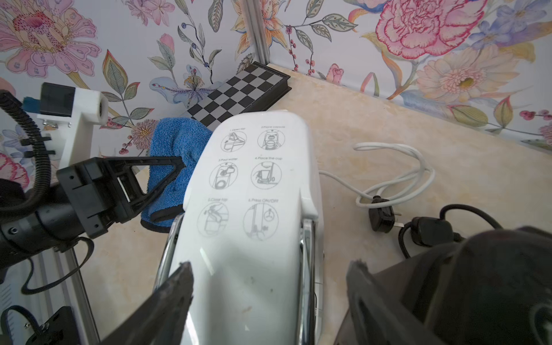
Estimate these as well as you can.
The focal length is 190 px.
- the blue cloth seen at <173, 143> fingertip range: 20 centimetres
